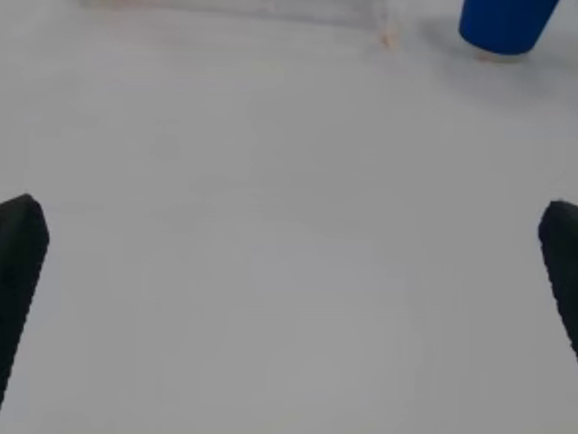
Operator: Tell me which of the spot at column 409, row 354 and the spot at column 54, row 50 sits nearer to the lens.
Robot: spot at column 409, row 354
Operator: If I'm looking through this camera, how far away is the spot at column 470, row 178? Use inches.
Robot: 15.3
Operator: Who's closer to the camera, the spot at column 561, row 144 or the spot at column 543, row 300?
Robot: spot at column 543, row 300
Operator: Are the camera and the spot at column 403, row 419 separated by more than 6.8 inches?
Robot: Yes.
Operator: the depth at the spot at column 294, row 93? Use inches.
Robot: 17.1
